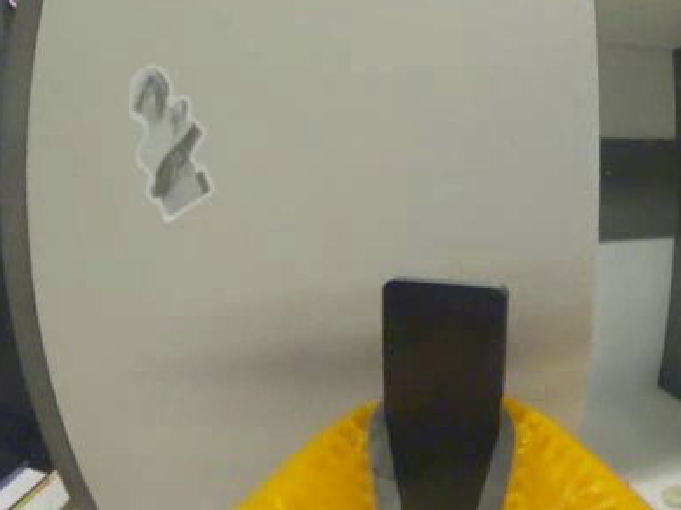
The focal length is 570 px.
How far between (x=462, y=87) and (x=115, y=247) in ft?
0.48

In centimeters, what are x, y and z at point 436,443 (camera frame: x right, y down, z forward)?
(2.2, 5.4, 13.1)

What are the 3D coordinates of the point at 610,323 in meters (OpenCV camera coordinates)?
(0.274, 0.092, 0.528)

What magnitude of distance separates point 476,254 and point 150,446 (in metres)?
0.17

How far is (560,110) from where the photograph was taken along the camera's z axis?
15.4 centimetres

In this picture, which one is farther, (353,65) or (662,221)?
(662,221)

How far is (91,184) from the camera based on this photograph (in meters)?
0.20

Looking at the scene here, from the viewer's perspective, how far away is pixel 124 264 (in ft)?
0.68

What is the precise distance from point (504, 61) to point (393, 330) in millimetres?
99

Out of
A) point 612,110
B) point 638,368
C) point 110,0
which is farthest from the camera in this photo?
point 638,368

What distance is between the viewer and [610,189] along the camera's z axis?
49.4cm

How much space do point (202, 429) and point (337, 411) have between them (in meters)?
0.06

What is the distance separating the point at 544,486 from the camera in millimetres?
99

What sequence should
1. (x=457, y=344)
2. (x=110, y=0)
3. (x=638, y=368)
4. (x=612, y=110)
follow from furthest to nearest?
(x=638, y=368) → (x=612, y=110) → (x=110, y=0) → (x=457, y=344)

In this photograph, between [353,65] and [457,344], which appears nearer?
[457,344]

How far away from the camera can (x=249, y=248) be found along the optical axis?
0.20m

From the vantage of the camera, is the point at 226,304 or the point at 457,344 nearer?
the point at 457,344

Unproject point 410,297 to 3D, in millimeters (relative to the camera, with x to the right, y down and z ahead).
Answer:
(16, 11, 126)

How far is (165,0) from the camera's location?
183 mm

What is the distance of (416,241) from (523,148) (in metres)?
0.05

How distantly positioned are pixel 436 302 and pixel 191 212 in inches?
4.44

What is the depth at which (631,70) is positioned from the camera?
46.9cm

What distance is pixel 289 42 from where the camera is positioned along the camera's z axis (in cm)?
17.8
